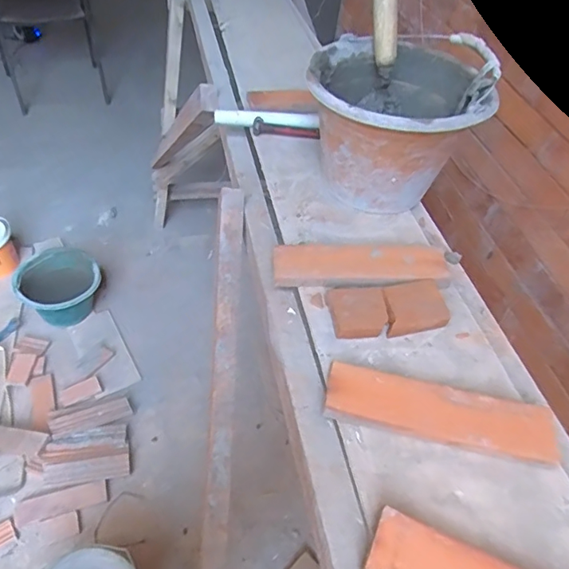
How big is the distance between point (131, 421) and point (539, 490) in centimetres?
125.2

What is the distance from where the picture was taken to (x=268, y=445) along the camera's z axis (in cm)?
146.6

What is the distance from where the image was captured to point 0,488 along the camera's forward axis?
1329 millimetres

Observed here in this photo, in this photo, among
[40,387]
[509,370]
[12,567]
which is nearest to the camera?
[509,370]

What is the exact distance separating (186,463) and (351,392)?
1.045 meters

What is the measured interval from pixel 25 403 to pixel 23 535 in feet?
1.230

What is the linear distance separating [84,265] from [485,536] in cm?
152.5

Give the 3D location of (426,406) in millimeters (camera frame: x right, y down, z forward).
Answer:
(145, 124, 503)

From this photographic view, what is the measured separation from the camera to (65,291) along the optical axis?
160.8 cm

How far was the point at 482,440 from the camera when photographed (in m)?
0.476

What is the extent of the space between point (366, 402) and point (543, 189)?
23.36 inches

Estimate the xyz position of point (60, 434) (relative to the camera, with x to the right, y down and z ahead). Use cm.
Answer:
(-63.3, 42.6, 140.0)

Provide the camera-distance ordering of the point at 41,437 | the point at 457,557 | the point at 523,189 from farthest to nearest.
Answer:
1. the point at 41,437
2. the point at 523,189
3. the point at 457,557

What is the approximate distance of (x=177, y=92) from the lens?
1.643 meters

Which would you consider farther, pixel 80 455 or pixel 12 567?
pixel 80 455

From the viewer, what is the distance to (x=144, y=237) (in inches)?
80.50

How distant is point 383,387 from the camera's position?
0.511 meters

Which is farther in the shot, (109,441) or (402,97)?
(109,441)

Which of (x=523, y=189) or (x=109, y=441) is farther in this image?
(x=109, y=441)

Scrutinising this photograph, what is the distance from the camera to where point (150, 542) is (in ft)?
4.229

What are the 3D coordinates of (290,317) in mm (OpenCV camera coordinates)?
(7, 41, 605)

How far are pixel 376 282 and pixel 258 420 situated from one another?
101.9cm

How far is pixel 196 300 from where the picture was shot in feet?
6.961
